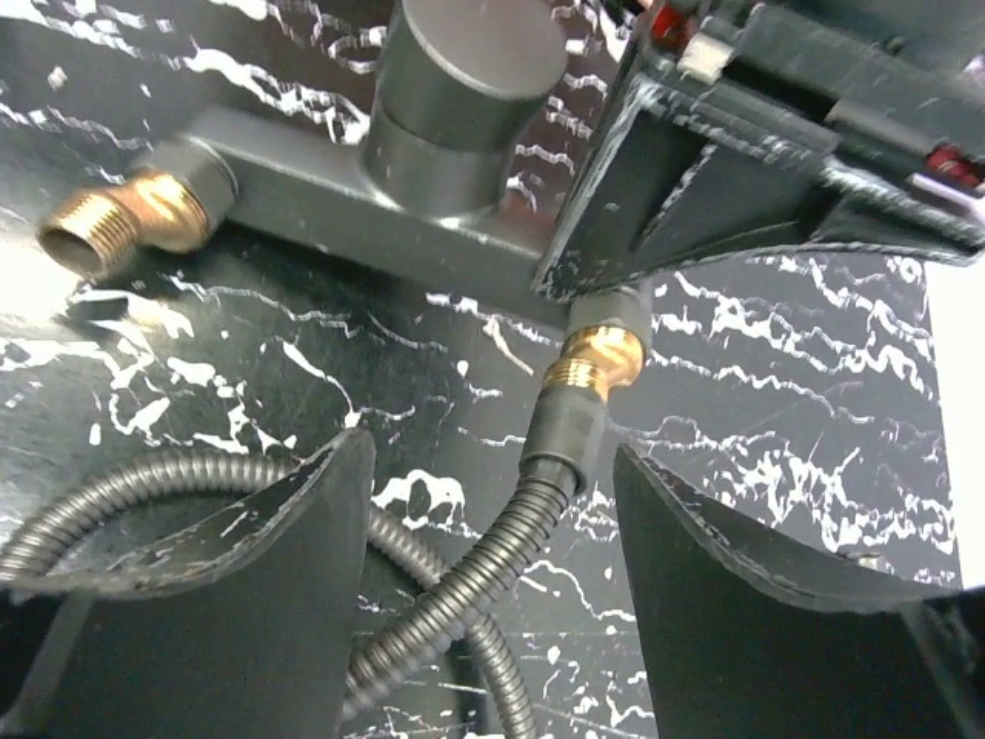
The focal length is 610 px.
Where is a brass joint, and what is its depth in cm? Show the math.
Location: (604, 357)
Opposite edges: (562, 351), (641, 371)
Size in the image = √((641 - 562)² + (371 - 351)²) = 81 px
Actual size ≈ 2.6 cm
Depth = focal length × actual size / size in the image = 610 × 2.6 / 81 = 19.6 cm
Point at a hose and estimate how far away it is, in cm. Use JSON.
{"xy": [165, 476], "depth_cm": 20.0}
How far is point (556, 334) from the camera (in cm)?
30.8
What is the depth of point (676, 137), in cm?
15.3
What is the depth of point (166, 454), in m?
0.20
